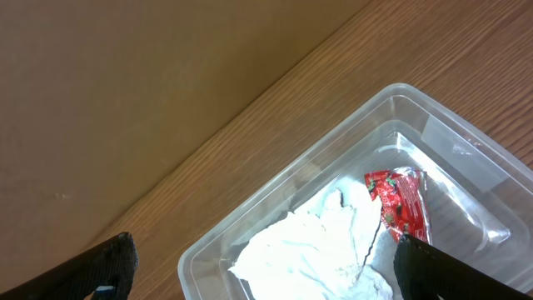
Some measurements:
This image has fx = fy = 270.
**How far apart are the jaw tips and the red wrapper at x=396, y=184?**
10.4 in away.

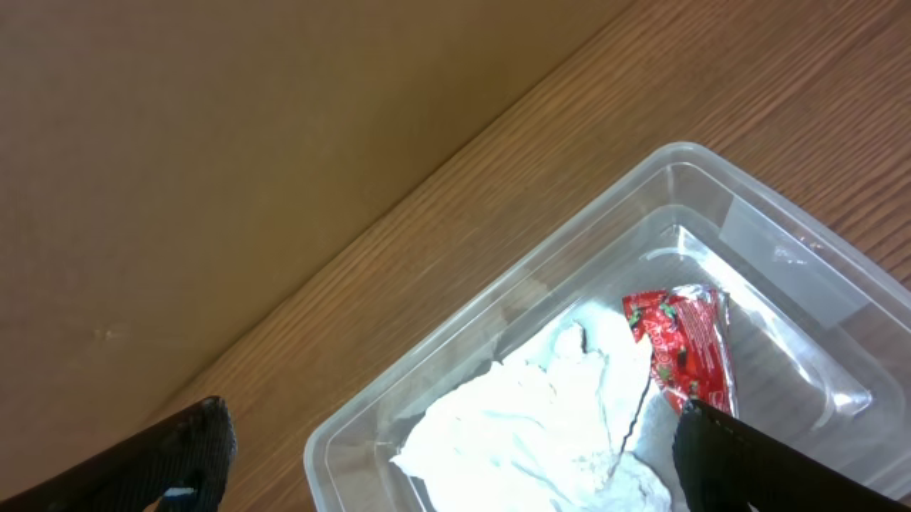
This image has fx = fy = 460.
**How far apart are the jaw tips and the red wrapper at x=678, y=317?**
10.4 in away.

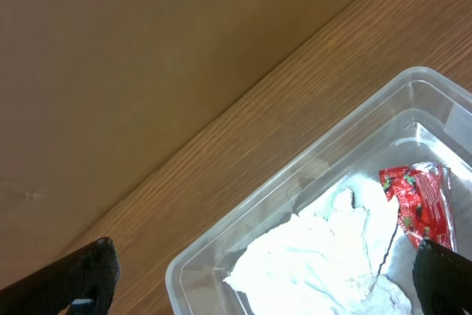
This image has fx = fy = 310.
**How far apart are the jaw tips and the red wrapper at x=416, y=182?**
10.4 in away.

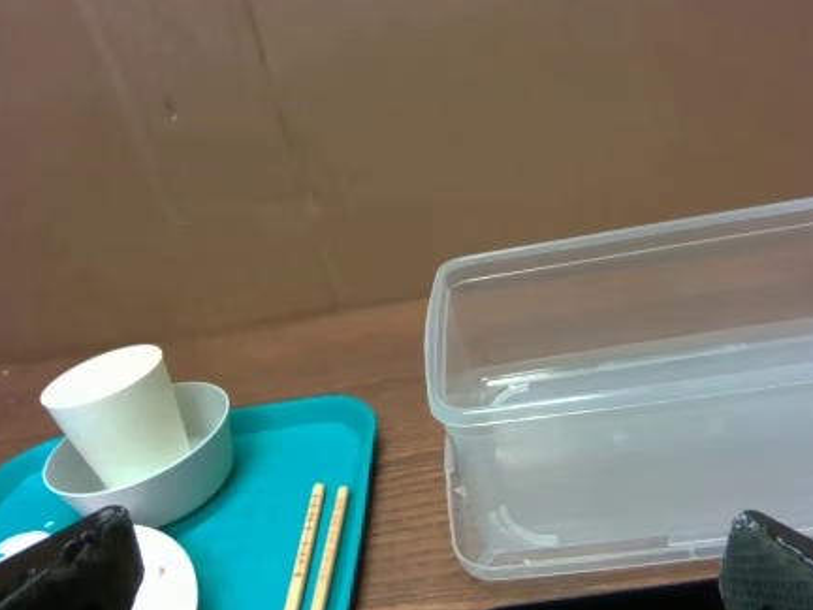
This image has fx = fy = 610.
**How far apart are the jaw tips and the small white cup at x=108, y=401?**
13.2 in away.

